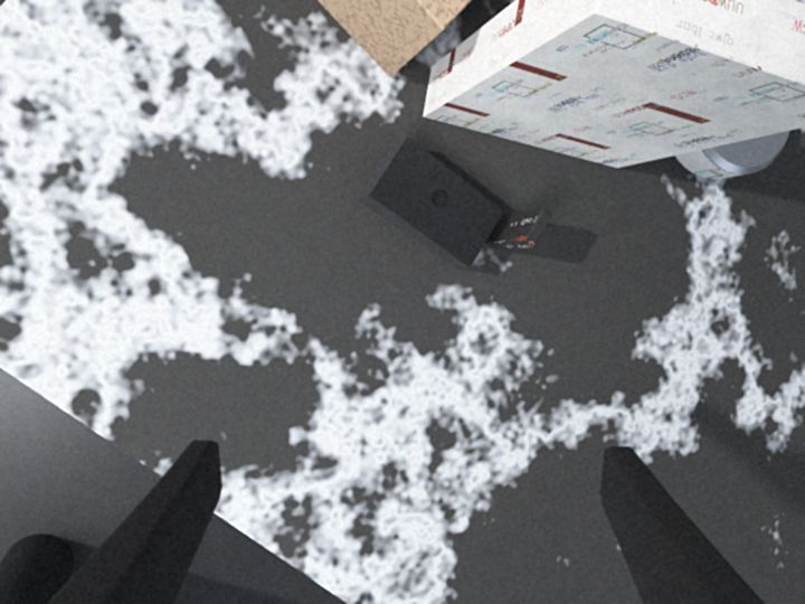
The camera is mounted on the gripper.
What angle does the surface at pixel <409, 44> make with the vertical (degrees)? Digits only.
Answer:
0
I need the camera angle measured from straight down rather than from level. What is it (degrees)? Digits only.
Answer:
18
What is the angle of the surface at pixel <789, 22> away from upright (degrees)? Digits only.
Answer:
90
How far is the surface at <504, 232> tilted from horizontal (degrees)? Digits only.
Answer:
90
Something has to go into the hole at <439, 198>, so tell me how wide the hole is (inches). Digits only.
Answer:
0.4
